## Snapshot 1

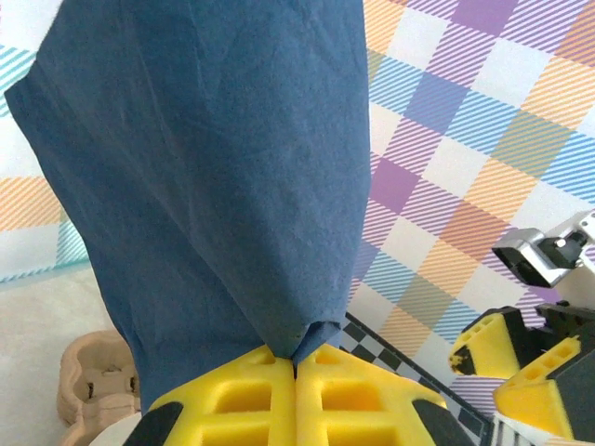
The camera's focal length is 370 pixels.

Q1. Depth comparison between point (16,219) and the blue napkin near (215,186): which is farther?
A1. Point (16,219).

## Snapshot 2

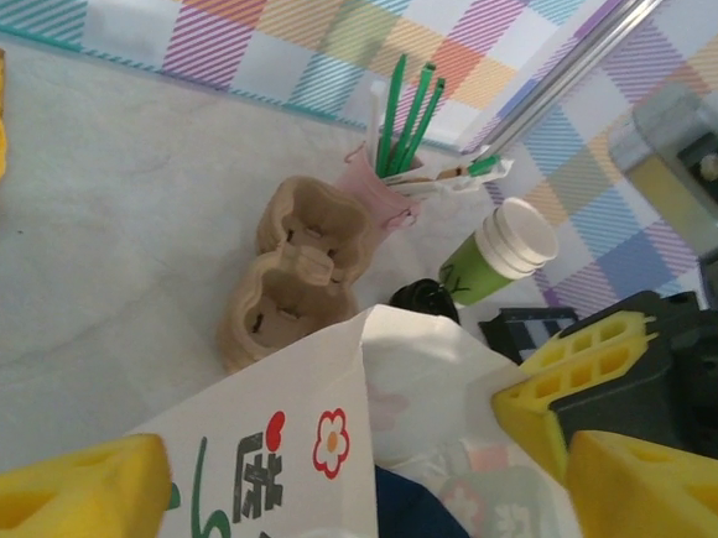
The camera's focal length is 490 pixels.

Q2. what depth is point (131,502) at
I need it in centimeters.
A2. 8.0 cm.

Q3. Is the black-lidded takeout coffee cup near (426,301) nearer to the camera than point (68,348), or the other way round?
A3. Point (68,348).

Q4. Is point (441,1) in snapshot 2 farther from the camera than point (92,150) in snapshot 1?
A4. Yes.

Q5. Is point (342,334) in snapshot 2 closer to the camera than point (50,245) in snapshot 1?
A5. Yes.

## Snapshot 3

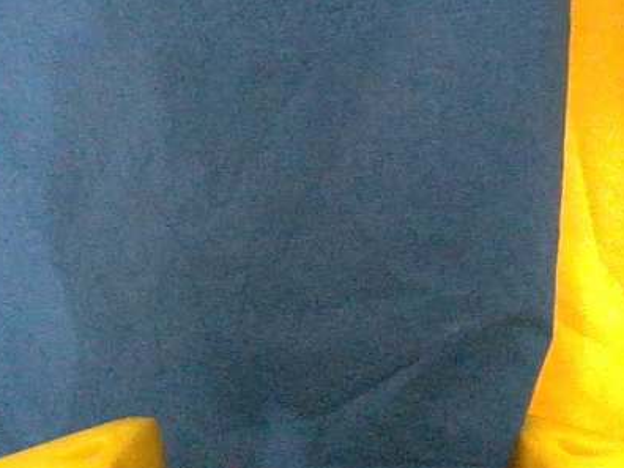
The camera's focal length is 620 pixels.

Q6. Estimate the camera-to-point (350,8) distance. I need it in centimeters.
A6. 8.6 cm.

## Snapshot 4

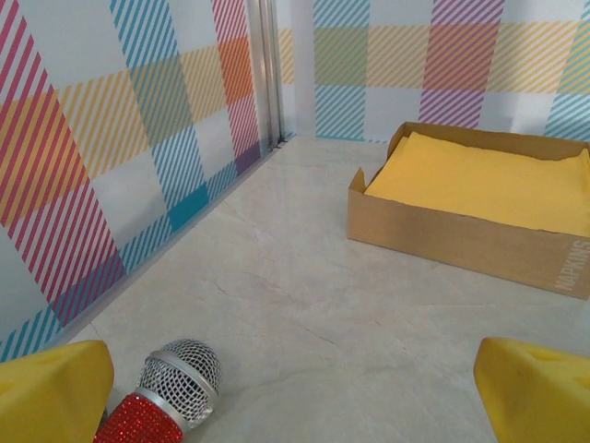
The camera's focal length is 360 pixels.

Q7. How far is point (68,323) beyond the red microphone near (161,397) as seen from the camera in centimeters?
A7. 17.0 cm.

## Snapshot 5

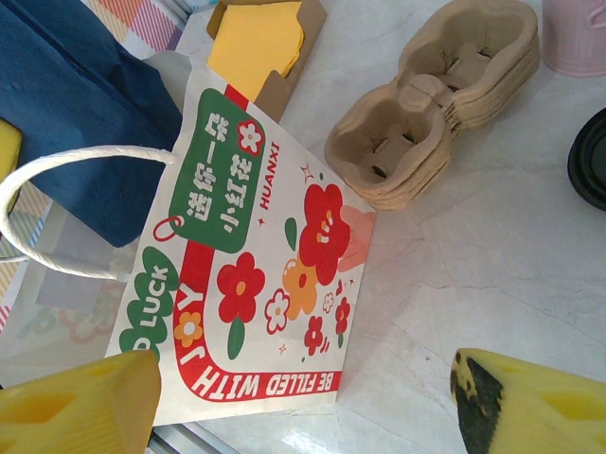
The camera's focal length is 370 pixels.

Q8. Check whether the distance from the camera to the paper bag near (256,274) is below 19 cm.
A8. No.

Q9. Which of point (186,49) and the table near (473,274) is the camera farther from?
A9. Point (186,49).

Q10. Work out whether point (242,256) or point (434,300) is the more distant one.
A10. Point (434,300).

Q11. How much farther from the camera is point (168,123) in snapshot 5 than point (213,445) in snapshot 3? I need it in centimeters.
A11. 14.9 cm.

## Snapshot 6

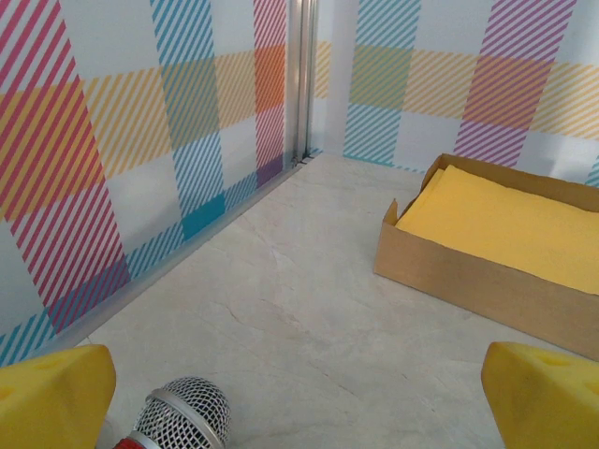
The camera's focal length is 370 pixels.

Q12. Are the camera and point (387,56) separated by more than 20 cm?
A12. Yes.

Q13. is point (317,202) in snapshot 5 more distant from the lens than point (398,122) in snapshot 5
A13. No.

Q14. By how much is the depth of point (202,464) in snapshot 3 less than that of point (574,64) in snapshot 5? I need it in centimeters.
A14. 25.4 cm.

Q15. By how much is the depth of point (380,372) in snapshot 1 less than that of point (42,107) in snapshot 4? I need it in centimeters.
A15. 22.7 cm.

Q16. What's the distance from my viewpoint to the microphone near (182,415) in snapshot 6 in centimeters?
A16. 17.5 cm.

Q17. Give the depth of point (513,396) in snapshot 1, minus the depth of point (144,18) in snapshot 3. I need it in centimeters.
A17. 12.9 cm.

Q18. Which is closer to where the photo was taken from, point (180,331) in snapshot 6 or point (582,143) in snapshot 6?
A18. Point (180,331) in snapshot 6.

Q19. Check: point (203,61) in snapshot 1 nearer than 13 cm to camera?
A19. Yes.

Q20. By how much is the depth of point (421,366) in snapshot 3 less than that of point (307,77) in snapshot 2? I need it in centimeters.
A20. 59.8 cm.

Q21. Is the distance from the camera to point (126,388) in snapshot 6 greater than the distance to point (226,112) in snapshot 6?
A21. No.

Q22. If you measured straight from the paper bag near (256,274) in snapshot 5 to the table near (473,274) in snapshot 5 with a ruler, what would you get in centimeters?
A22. 21.6 cm.

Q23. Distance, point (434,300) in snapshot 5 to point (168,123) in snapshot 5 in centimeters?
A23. 28.2 cm.

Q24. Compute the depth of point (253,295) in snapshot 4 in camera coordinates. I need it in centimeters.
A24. 31.3 cm.

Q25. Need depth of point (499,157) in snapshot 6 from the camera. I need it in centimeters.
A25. 53.3 cm.

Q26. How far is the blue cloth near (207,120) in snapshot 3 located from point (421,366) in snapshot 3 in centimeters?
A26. 4.7 cm.

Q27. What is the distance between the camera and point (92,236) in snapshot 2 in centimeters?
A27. 42.0 cm.

